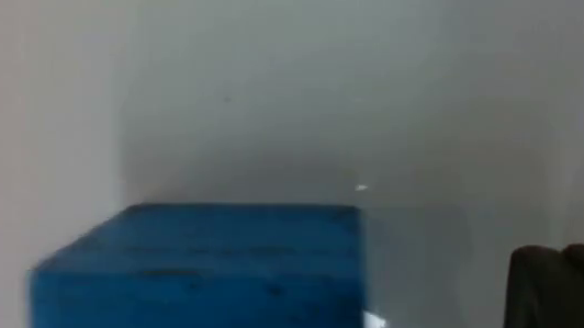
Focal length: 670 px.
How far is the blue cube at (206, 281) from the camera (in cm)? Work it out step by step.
Real span ~ 4.9 cm
Edge pixels: (30, 281), (363, 281)
Span in pixels = 363 - 30 = 333 px
Depth = focal length * real span / span in pixels = 670 * 4.9 / 333 = 9.9 cm
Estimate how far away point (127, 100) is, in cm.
14.7
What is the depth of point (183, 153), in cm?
14.6
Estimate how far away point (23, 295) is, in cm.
15.1
